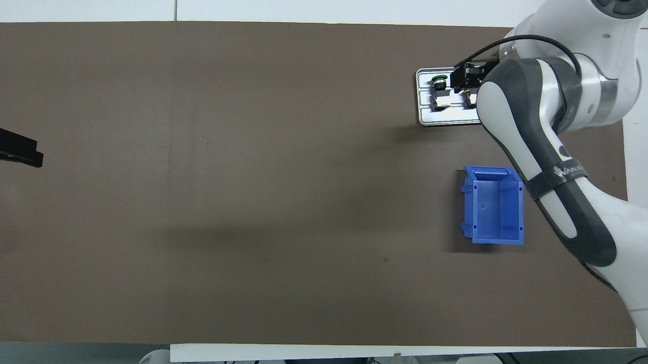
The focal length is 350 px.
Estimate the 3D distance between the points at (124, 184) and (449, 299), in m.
0.837
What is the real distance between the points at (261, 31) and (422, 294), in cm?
76.5
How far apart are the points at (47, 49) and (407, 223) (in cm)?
100.7
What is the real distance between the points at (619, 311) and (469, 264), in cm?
37.2
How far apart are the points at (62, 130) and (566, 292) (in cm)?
129.9
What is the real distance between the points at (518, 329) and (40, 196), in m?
1.194
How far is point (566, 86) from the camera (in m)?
0.397
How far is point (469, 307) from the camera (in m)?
0.828
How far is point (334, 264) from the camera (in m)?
0.838
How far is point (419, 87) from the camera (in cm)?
87.5
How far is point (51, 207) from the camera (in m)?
0.844
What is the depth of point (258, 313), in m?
0.820
